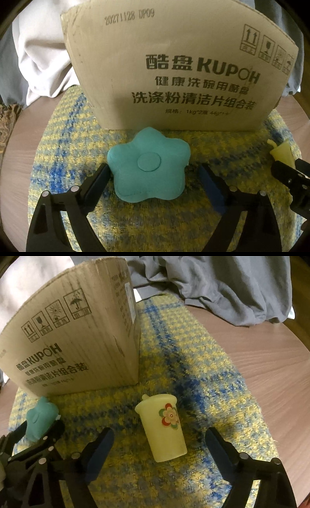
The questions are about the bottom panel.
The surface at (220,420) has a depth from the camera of 128 mm.
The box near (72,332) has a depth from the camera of 92 mm.
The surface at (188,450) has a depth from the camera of 115 mm.
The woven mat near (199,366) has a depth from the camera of 177 mm.
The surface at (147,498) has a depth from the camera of 90 mm.
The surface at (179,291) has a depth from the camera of 340 mm.
